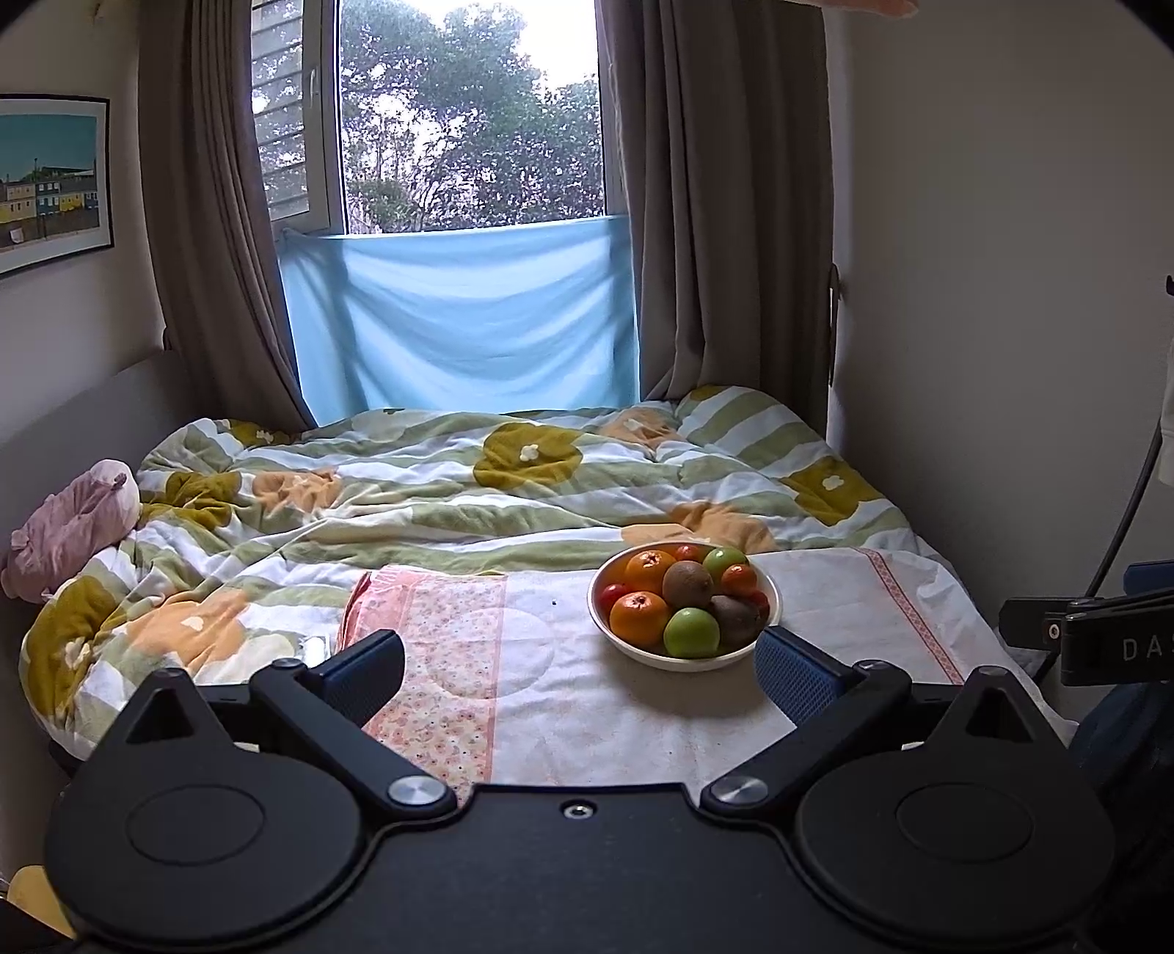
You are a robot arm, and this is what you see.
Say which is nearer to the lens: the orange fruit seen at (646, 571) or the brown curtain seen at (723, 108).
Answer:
the orange fruit
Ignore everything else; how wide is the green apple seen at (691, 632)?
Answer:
about 5.2cm
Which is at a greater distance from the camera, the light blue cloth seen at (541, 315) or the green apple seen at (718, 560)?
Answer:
the light blue cloth
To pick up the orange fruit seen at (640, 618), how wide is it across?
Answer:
about 5.3cm
